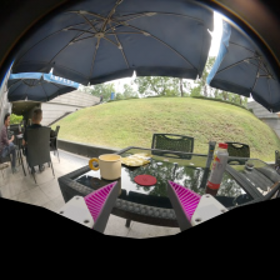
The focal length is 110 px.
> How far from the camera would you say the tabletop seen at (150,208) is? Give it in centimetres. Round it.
24 cm
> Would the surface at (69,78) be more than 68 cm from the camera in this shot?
yes
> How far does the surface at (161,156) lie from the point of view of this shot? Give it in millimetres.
764 mm
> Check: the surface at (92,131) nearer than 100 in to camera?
no
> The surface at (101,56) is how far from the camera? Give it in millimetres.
1536 mm
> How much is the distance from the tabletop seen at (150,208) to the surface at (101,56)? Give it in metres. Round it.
2.32 m
